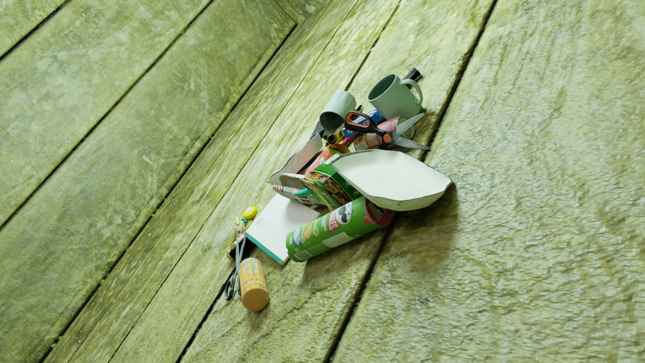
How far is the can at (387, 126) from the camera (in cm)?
104.7
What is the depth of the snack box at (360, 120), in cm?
112.8
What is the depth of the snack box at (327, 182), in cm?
99.5
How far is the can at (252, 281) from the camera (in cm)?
104.8
